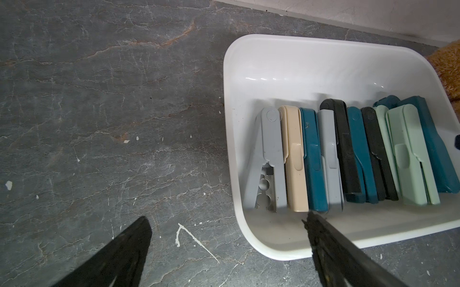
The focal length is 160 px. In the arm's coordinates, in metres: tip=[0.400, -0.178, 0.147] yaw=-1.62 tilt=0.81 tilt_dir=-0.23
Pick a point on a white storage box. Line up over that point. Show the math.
White storage box: pixel (280, 70)
Going straight down, the gripper lands at: (212, 209)
Offset right in the picture ≈ 0.104 m
Offset up in the picture ≈ 0.201 m
Picture right, in the arm's axes = (cos(yaw), sin(yaw)) = (cos(-1.62), sin(-1.62)) = (-0.049, -0.999)
Picture up, in the arm's axes = (-sin(yaw), cos(yaw)) = (0.999, -0.049)
Move = offset right * picture right + offset up * picture up = 0.104 * (-0.049, -0.999) + 0.201 * (0.999, -0.049) = (0.196, -0.114) m
Goal = tip + move = (0.400, -0.178) + (0.196, -0.114) = (0.596, -0.292) m
Length of the move = sqrt(0.196^2 + (-0.114)^2) = 0.227 m
Lined up already (within 0.02 m)? 0.227 >= 0.02, so no
